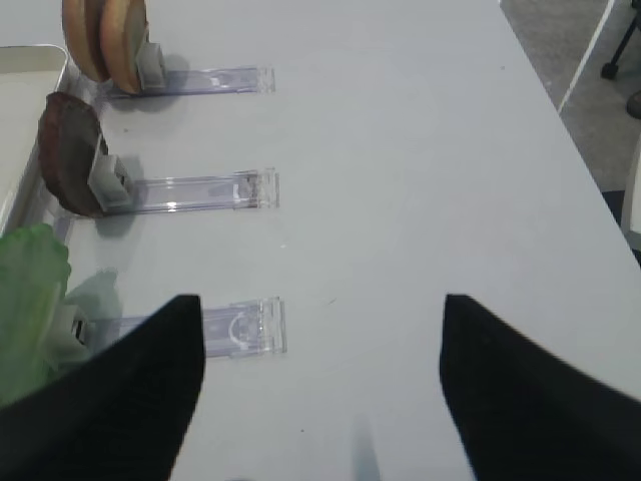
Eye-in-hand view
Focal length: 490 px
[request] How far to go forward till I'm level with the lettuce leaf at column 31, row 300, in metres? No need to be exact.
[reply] 0.12 m in the pointing direction.
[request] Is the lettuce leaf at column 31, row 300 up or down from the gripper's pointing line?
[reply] Move the gripper down.
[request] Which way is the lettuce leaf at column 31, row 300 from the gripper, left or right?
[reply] I'm going with left.
